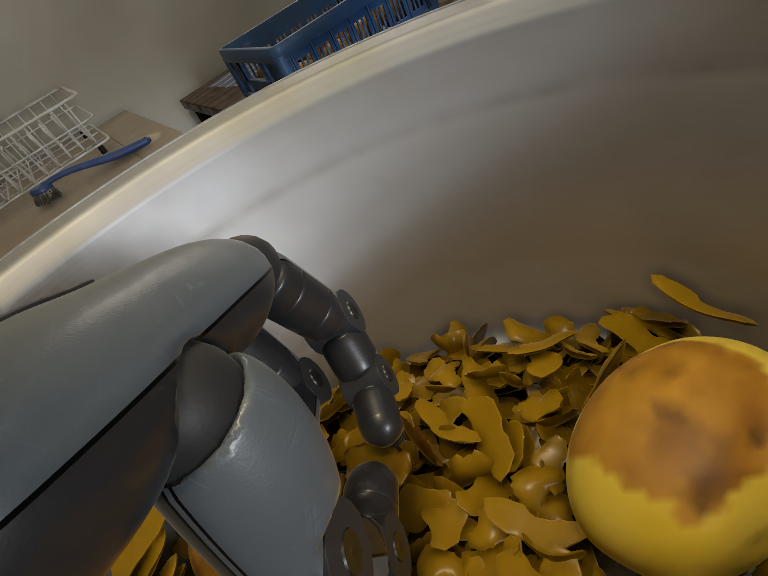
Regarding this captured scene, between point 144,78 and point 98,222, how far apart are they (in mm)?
1379

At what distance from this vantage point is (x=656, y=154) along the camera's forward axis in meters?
0.220

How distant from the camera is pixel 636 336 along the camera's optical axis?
239 mm

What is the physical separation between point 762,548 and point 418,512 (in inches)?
4.70

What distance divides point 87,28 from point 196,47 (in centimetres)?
27.3

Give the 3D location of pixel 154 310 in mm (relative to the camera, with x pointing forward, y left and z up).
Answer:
(82, 38, -4)

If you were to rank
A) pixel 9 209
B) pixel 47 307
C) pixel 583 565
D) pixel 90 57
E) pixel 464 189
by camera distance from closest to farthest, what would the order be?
1. pixel 47 307
2. pixel 583 565
3. pixel 464 189
4. pixel 9 209
5. pixel 90 57

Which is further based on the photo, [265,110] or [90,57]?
[90,57]

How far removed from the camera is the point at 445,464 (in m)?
0.238

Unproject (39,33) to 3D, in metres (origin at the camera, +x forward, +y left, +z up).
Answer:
(1.223, 0.847, 0.626)

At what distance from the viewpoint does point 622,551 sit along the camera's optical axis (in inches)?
6.48

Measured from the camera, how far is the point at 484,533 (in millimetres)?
197

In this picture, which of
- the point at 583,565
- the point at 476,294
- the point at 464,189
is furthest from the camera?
the point at 476,294

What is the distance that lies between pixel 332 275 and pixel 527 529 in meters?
0.163

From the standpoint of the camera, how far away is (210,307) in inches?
3.72

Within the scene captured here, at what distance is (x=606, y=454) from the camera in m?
0.173

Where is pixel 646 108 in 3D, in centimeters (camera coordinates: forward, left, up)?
(21.3, -11.3, 7.7)

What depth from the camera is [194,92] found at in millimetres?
1432

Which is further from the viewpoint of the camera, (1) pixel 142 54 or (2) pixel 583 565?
(1) pixel 142 54

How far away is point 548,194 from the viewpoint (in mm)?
255

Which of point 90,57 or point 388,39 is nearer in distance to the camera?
point 388,39

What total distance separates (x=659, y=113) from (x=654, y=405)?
123 mm
